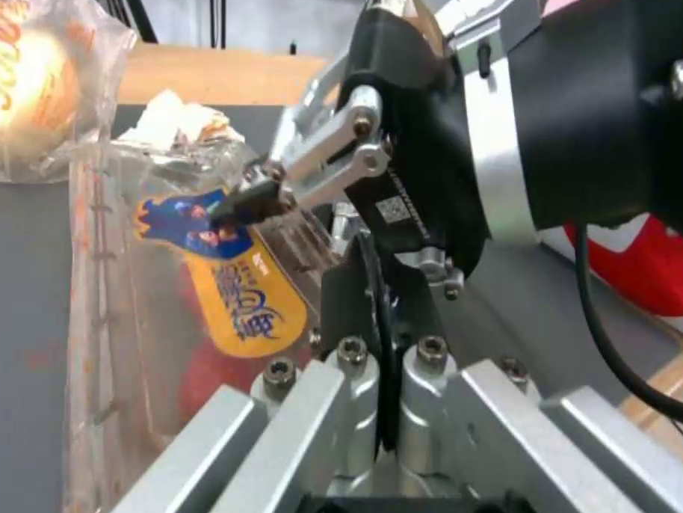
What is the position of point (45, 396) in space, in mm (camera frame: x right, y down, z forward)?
(-114, 40, 135)

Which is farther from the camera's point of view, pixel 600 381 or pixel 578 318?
pixel 578 318

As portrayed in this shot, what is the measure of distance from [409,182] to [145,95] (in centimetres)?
39.1

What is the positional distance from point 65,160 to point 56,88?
1.31 inches

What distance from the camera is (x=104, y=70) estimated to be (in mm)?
249

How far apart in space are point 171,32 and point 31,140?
281.4 centimetres

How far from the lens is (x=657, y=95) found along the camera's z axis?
0.10 metres

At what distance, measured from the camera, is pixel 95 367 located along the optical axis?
14.9 centimetres

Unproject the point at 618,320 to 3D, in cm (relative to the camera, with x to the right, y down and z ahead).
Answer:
(17.6, 3.1, 23.2)

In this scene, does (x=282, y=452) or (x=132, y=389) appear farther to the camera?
(x=132, y=389)

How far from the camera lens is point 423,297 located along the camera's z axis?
4.49 inches

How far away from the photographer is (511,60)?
0.11 m

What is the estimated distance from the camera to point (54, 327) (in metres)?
0.16

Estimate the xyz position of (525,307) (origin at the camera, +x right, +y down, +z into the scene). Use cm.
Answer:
(11.5, 2.4, 22.8)

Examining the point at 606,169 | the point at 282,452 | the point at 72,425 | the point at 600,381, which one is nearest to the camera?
the point at 282,452

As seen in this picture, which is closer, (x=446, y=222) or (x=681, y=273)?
(x=446, y=222)

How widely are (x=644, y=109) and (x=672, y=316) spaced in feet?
0.65

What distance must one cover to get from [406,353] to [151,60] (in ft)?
1.79

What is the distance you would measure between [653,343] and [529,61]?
0.626ft

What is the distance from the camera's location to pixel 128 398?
0.471ft

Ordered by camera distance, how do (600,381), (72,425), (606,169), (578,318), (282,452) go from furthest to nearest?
(578,318) > (600,381) > (72,425) > (606,169) > (282,452)

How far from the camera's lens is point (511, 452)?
0.07 metres

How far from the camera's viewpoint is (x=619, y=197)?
0.354 ft
